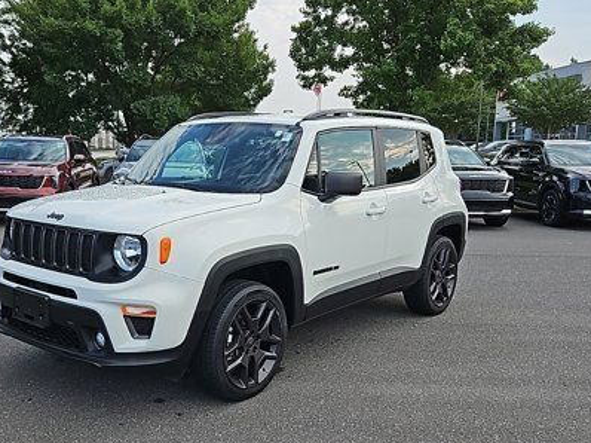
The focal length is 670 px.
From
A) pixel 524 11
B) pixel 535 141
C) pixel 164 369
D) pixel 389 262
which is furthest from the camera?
pixel 524 11

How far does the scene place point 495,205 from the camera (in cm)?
1341

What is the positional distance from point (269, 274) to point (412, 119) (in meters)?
2.46

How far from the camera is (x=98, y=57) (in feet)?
81.6

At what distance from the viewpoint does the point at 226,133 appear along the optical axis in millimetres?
5125

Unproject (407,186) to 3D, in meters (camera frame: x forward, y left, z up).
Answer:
(5.85, -0.94, 0.29)

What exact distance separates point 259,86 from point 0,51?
1445 centimetres

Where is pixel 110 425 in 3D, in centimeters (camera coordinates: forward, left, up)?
(378, 107, -119)

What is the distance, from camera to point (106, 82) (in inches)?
1012

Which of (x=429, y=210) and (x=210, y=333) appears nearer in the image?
(x=210, y=333)

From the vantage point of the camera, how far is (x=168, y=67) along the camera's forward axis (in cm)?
2662

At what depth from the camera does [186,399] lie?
4.21 m

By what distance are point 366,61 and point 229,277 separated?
859 inches

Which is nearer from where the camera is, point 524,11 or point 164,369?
point 164,369

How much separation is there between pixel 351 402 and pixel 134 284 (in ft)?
5.36

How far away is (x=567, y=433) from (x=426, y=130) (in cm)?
313

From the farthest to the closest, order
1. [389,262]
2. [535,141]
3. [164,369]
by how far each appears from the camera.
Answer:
[535,141]
[389,262]
[164,369]

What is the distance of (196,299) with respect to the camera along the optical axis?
12.6 feet

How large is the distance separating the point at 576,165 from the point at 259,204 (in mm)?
11562

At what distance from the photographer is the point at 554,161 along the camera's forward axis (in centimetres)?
1465

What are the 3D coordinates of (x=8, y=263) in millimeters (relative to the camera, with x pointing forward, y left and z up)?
(4248, 1883, -276)

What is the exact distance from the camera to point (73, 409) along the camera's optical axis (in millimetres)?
3976

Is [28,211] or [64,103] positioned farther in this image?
[64,103]
